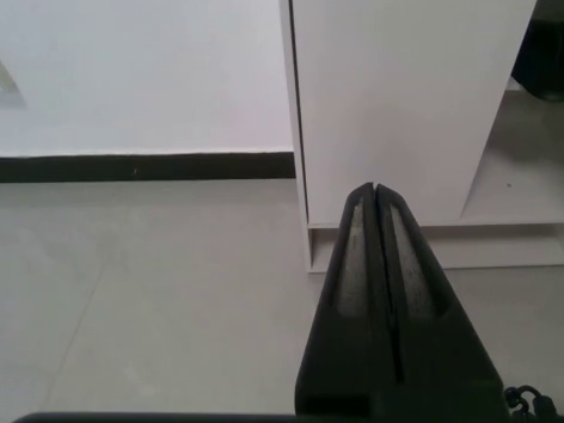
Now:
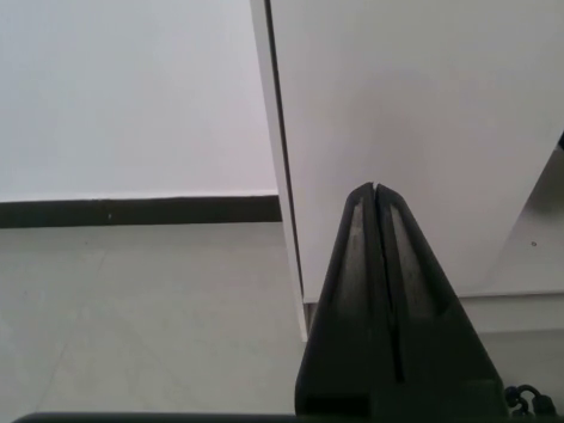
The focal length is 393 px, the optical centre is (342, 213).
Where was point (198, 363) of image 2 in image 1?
[218, 290]
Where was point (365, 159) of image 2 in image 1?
[362, 81]
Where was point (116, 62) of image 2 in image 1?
[150, 25]
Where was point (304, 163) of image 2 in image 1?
[315, 84]
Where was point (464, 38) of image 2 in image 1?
out of view
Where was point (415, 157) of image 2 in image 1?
[401, 80]
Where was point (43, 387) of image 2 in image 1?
[84, 308]
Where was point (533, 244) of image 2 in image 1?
[508, 185]
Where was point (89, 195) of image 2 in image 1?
[117, 151]
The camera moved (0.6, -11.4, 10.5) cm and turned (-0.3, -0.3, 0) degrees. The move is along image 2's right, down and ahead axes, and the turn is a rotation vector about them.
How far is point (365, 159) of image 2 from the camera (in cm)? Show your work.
Match in image 1: (362, 81)
Lens distortion: small
Corrected for the turn = (362, 81) rotated by (0.3, 0.3, 0) degrees = (364, 79)
Parallax in y = 79 − 159 = -80 px
Pixels from centre = 79 − 213 = -134 px
Depth = (focal length × move down − pixels from centre × move ahead) ÷ parallax = (393 × (-11.4) − (-134) × 10.5) ÷ (-80) = (-4480.2 − (-1407)) ÷ (-80) = -3073.2 ÷ (-80) = 38.4 cm
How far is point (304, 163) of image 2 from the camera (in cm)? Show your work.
Match in image 1: (315, 84)
Lens distortion: small
Corrected for the turn = (315, 84) rotated by (0.3, 0.3, 0) degrees = (317, 82)
Parallax in y = 82 − 163 = -81 px
Pixels from centre = 82 − 213 = -131 px
Depth = (focal length × move down − pixels from centre × move ahead) ÷ parallax = (393 × (-11.4) − (-131) × 10.5) ÷ (-81) = (-4480.2 − (-1375.5)) ÷ (-81) = -3104.7 ÷ (-81) = 38.3 cm
